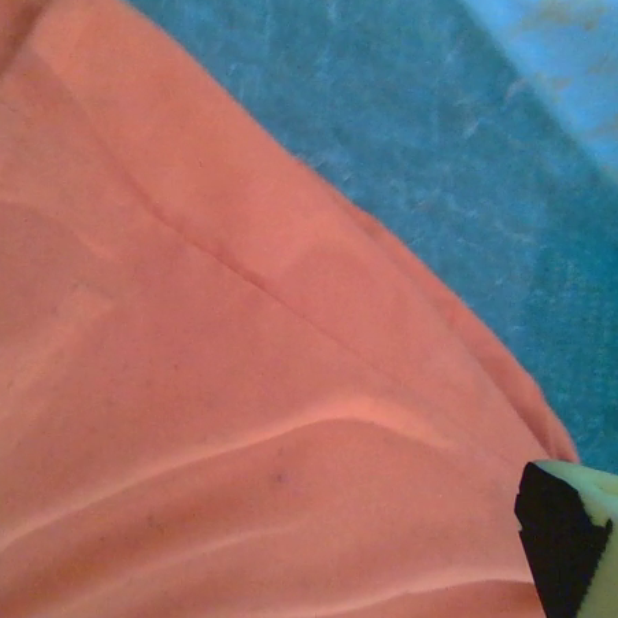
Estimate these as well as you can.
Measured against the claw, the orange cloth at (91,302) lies left.
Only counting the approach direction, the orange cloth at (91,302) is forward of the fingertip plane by 4.1 inches.
